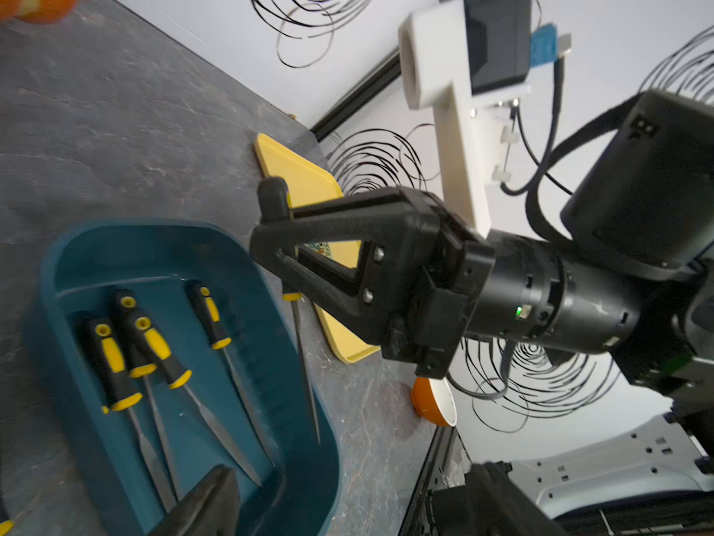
Moving straight along its axis, the tool tip reaches the level of the glossy teal storage box at (144, 256) after 175 millimetres.
To reach the glossy teal storage box at (144, 256), the hand has to go left.
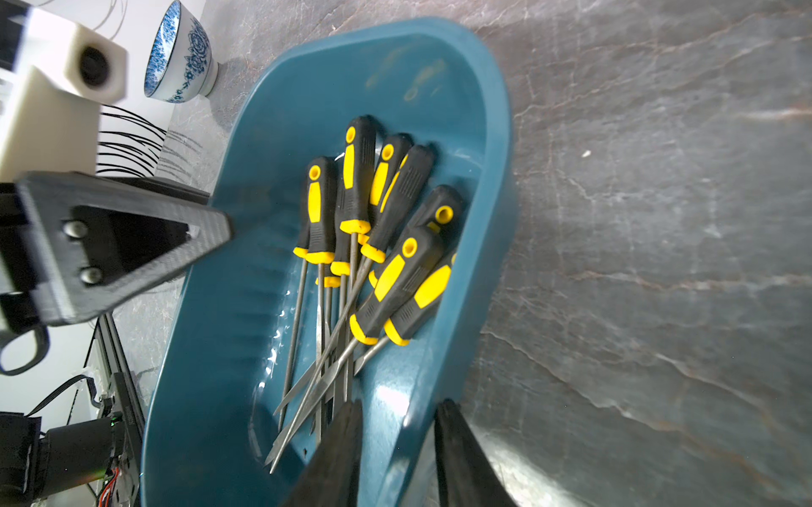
Moving straight along its axis, the tool tip reaches the level of the glossy teal storage box at (410, 72) after 68 millimetres.
